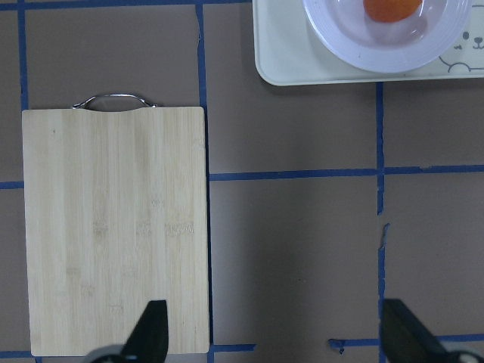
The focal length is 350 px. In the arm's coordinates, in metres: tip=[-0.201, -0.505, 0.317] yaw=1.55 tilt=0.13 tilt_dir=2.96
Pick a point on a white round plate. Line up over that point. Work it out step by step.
White round plate: pixel (402, 45)
Spot straight below the gripper: (250, 226)
Error right in the image: about 0.210 m
Error up in the image: about 0.243 m
Image right, in the arm's axes = (cos(yaw), sin(yaw)) = (cos(1.55), sin(1.55)) = (0.021, 1.000)
Image up, in the arm's axes = (-sin(yaw), cos(yaw)) = (-1.000, 0.021)
Move = error right * image right + error up * image up = 0.210 * (0.021, 1.000) + 0.243 * (-1.000, 0.021) = (-0.239, 0.215) m
Goal = tip + move = (-0.201, -0.505) + (-0.239, 0.215) = (-0.440, -0.290) m
Distance to move = sqrt((-0.239)^2 + 0.215^2) = 0.321 m
Already lined up (within 0.02 m)? 0.321 >= 0.02, so no
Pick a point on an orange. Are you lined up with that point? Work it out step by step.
Orange: pixel (379, 14)
Spot straight below the gripper: (250, 226)
Error right in the image: about 0.169 m
Error up in the image: about 0.275 m
Image right, in the arm's axes = (cos(yaw), sin(yaw)) = (cos(1.55), sin(1.55)) = (0.021, 1.000)
Image up, in the arm's axes = (-sin(yaw), cos(yaw)) = (-1.000, 0.021)
Move = error right * image right + error up * image up = 0.169 * (0.021, 1.000) + 0.275 * (-1.000, 0.021) = (-0.271, 0.175) m
Goal = tip + move = (-0.201, -0.505) + (-0.271, 0.175) = (-0.472, -0.330) m
Distance to move = sqrt((-0.271)^2 + 0.175^2) = 0.323 m
Lined up (within 0.02 m)? 0.323 >= 0.02, so no
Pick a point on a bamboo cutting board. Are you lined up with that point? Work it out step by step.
Bamboo cutting board: pixel (115, 179)
Spot straight below the gripper: (250, 226)
Error right in the image: about -0.181 m
Error up in the image: about 0.068 m
Image right, in the arm's axes = (cos(yaw), sin(yaw)) = (cos(1.55), sin(1.55)) = (0.021, 1.000)
Image up, in the arm's axes = (-sin(yaw), cos(yaw)) = (-1.000, 0.021)
Move = error right * image right + error up * image up = -0.181 * (0.021, 1.000) + 0.068 * (-1.000, 0.021) = (-0.072, -0.180) m
Goal = tip + move = (-0.201, -0.505) + (-0.072, -0.180) = (-0.273, -0.685) m
Distance to move = sqrt((-0.072)^2 + (-0.180)^2) = 0.194 m
Lined up (within 0.02 m)? 0.194 >= 0.02, so no
